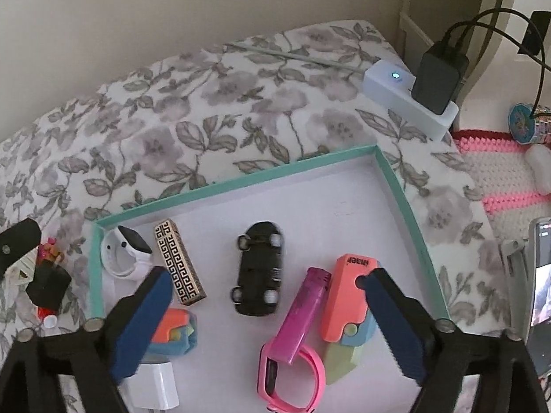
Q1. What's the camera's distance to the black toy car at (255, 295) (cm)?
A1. Roughly 19.1 centimetres

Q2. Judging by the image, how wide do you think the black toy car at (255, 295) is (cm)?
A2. Roughly 3.2 centimetres

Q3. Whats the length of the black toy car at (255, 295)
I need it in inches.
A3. Roughly 2.9 inches

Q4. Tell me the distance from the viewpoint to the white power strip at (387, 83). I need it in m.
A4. Roughly 0.268 metres

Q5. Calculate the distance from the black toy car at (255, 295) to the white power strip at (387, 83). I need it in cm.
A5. Roughly 26.0 centimetres

